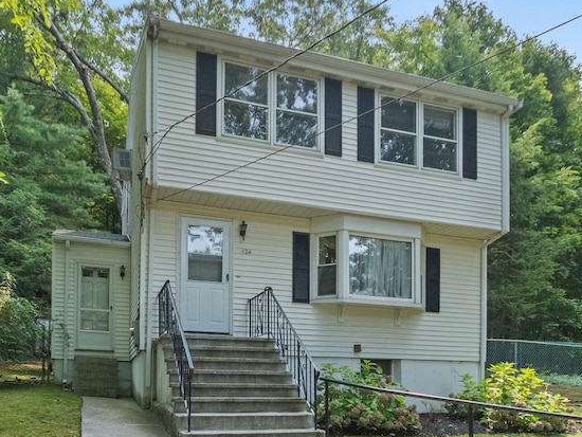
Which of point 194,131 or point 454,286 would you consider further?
point 454,286

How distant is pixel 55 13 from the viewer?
21.7m

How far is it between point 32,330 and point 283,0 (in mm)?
19422

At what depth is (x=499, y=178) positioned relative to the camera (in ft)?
38.1

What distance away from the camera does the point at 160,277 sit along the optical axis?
944 centimetres

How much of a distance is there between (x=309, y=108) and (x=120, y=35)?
16.8 meters

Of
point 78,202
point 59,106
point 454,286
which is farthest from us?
point 59,106

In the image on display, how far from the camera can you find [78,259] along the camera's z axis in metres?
11.8

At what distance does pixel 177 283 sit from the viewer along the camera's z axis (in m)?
9.56

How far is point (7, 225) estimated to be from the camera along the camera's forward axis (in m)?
17.4

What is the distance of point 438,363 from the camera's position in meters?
11.2

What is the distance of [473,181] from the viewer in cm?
1132

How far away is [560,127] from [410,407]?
17.9 m

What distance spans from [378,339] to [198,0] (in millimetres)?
18767

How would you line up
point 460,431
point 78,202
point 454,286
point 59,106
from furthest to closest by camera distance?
point 59,106 > point 78,202 > point 454,286 > point 460,431

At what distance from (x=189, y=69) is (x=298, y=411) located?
17.4ft

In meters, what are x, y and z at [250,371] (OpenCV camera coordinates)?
(-0.54, 2.05, 8.19)

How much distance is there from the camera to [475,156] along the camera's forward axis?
11430 mm

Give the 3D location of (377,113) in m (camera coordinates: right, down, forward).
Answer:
(1.51, -1.83, 10.77)

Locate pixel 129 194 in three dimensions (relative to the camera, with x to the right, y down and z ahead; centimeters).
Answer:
(-388, -58, 1478)

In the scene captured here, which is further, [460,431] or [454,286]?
[454,286]

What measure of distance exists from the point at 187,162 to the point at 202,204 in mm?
833
